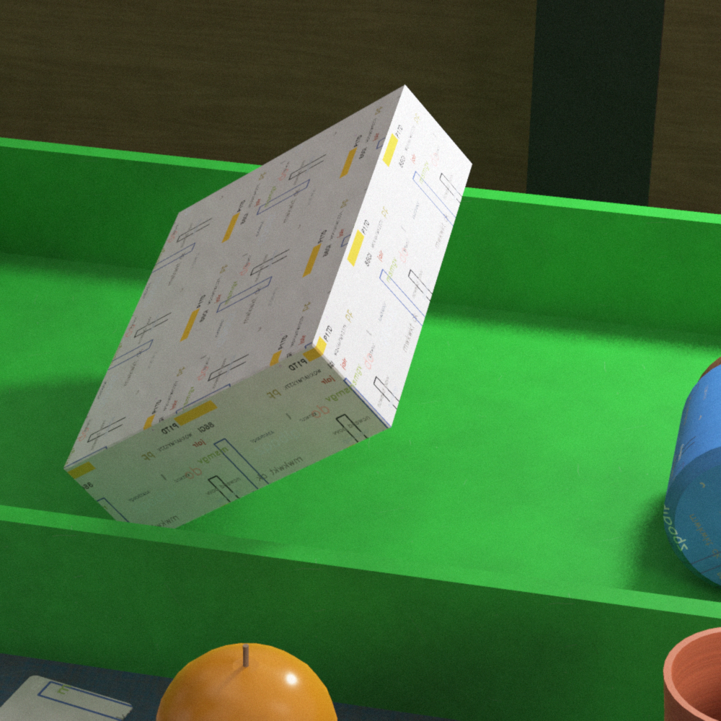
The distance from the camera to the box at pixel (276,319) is 1.13 m.
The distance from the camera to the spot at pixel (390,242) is 1.17 m.
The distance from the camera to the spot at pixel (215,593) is 1.09 m.
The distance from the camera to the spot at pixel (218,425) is 1.13 m.
